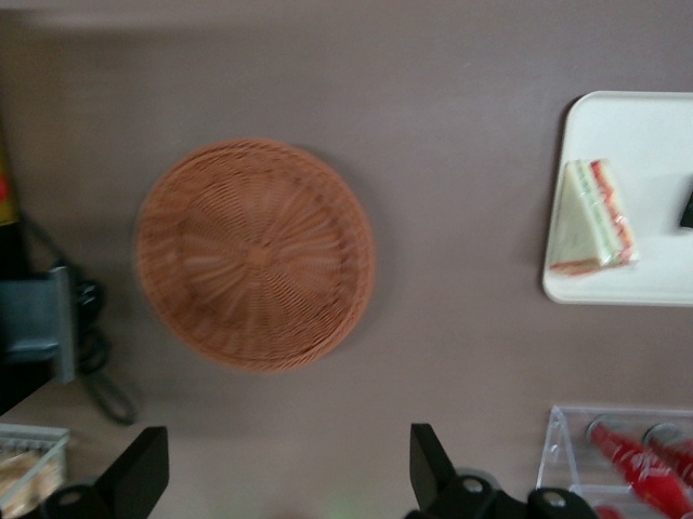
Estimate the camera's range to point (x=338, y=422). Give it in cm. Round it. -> 63 centimetres or so.
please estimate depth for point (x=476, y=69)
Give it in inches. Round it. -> Roughly 20 inches from the viewpoint.
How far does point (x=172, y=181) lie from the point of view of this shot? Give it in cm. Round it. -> Looks like 50 centimetres.
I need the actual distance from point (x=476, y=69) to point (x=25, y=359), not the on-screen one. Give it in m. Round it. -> That's roughly 0.68 metres.
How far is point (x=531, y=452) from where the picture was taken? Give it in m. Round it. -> About 0.63 metres from the camera.
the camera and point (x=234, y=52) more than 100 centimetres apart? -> no
